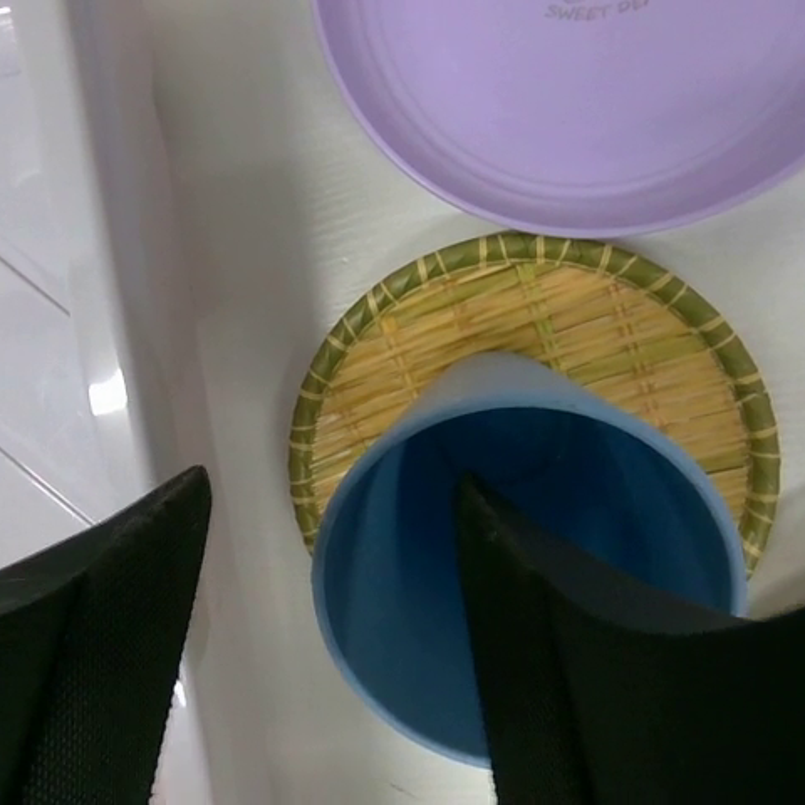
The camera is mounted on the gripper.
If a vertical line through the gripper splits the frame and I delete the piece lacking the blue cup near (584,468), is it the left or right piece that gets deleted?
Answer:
Left.
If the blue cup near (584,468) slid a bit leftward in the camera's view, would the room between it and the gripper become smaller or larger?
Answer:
Smaller.
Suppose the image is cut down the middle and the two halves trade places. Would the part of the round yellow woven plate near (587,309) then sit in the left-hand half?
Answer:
Yes.
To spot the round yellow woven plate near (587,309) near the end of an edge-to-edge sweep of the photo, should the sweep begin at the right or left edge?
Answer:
Left.
